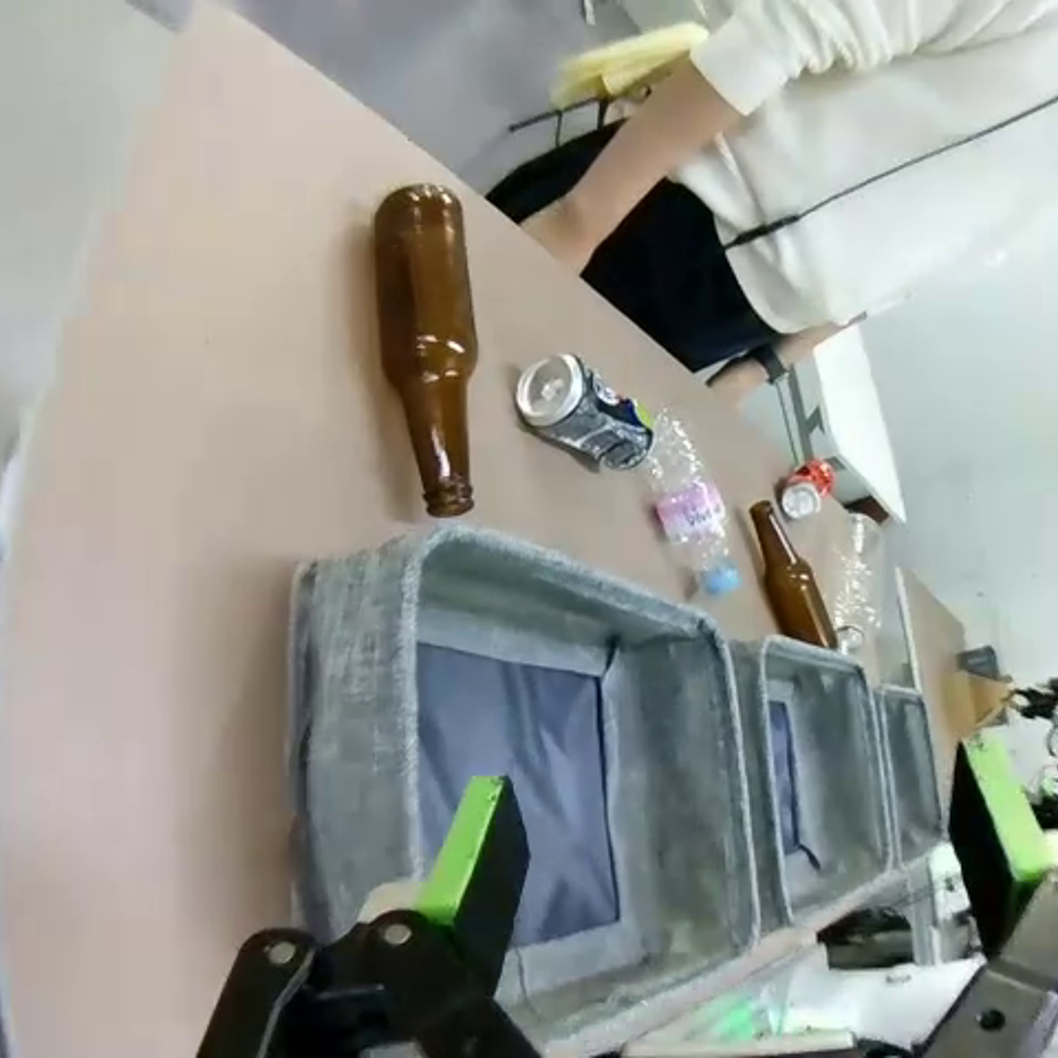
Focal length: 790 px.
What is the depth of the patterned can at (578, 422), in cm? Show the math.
True size ≈ 5.0 cm
Edge pixels: (562, 444), (606, 386)
Size in the image = √((606 − 562)² + (444 − 386)²) = 73 px
Distance = focal length × true size ÷ size in the image = 790 × 5.0 ÷ 73 = 54.1 cm
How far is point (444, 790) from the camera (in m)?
0.380
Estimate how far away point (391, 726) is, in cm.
26.9
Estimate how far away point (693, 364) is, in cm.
90.1
